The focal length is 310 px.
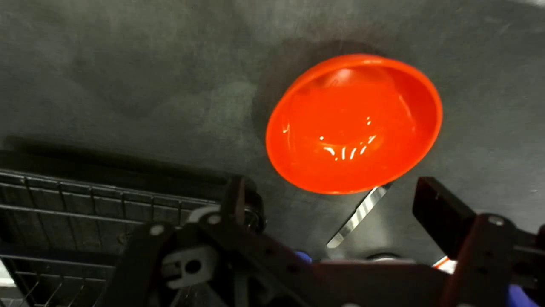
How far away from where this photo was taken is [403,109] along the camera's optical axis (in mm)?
278

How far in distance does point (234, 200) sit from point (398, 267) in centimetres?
6.5

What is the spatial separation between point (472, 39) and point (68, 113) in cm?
35.4

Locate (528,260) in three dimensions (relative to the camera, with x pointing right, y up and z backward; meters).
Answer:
(0.090, -0.037, -0.110)

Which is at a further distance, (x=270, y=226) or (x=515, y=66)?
(x=270, y=226)

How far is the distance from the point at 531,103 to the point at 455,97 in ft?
0.256

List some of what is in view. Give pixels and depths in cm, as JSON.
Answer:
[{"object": "tabletop", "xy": [170, 90], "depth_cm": 27.1}, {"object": "orange bowl", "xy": [354, 125], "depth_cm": 29.1}]

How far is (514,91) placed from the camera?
289 millimetres

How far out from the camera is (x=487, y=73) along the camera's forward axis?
0.275m

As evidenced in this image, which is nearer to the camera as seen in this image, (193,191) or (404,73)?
(404,73)

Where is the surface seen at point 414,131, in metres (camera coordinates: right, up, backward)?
(0.128, 0.020, -0.284)

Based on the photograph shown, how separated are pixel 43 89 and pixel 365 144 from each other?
0.293 metres

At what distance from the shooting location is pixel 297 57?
0.841 feet

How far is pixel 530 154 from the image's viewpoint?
0.341m

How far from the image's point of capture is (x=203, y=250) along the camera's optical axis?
110 mm

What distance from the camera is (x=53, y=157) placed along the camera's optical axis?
319 mm

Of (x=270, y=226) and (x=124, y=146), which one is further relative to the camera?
(x=270, y=226)

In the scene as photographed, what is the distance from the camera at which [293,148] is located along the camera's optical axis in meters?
0.290
